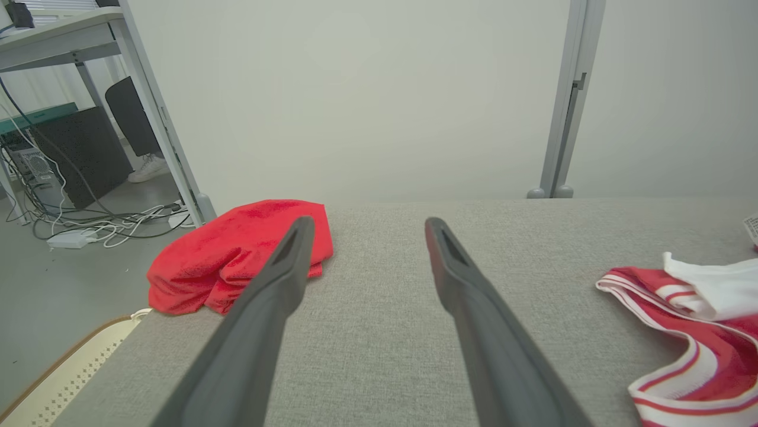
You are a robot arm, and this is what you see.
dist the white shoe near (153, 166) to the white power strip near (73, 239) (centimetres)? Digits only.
79.9
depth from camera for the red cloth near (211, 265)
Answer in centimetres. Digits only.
29.1
